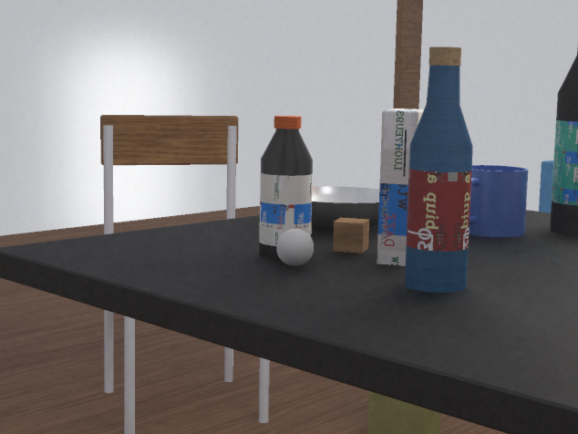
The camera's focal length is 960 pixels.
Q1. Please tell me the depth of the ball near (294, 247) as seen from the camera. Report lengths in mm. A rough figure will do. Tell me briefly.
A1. Roughly 1003 millimeters from the viewpoint.

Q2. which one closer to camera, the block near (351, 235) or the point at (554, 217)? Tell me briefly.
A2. The block near (351, 235), by the look of it.

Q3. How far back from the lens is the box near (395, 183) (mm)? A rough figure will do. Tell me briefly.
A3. 1024 millimeters or so.

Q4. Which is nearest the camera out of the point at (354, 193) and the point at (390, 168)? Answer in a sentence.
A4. The point at (390, 168) is closest.

